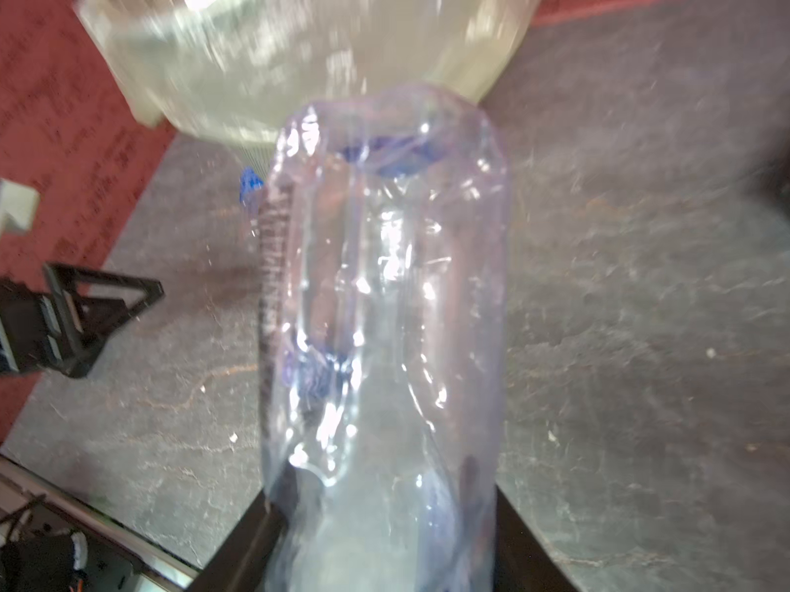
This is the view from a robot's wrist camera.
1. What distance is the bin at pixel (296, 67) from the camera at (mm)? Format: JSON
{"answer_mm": 158}
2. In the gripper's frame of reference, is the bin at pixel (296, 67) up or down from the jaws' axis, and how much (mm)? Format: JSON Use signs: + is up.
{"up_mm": 106}
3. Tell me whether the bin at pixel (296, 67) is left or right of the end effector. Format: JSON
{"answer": "left"}
